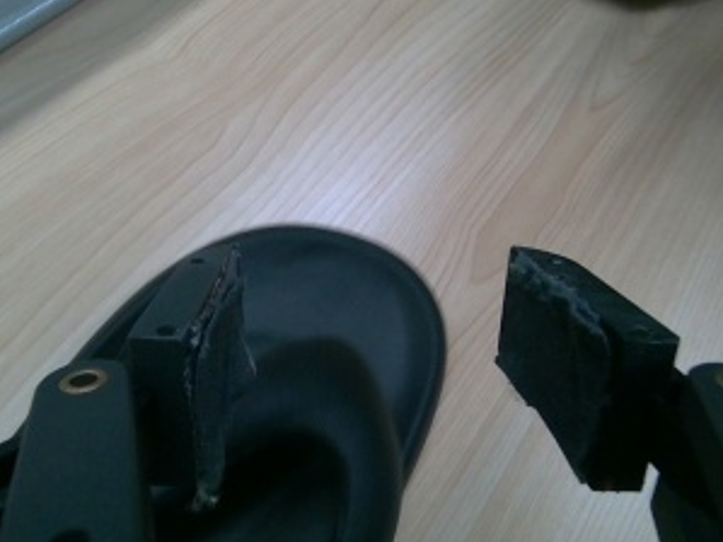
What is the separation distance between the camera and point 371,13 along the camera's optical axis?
0.939ft

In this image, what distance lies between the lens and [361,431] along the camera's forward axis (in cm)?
17.3

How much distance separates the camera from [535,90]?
0.28 metres

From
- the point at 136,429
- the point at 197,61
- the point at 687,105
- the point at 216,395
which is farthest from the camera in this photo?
the point at 687,105

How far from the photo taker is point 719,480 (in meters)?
0.06

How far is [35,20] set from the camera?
240 mm

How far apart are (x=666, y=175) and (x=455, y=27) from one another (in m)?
0.13

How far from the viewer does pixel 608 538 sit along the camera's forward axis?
7.36 inches

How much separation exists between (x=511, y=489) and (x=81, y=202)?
0.20 m

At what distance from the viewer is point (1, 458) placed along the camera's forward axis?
0.205ft

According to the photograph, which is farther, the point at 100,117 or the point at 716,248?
the point at 716,248

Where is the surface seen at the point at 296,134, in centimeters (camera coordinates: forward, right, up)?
(24.1, -3.0, 6.3)

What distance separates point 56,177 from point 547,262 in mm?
200

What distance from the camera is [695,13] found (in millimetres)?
332

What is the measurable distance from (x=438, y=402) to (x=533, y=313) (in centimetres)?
11.0

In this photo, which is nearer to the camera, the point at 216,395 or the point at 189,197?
the point at 216,395

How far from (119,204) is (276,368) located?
10.0 cm

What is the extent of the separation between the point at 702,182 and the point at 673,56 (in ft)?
0.29

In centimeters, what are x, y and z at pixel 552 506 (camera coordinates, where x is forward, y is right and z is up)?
(18.8, 6.7, -8.3)

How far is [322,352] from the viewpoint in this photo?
18.8 cm

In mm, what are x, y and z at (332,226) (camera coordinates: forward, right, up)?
(223, -13, 19)

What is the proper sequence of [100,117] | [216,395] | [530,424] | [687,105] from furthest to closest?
1. [687,105]
2. [100,117]
3. [530,424]
4. [216,395]

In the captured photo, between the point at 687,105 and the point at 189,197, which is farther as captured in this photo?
the point at 687,105
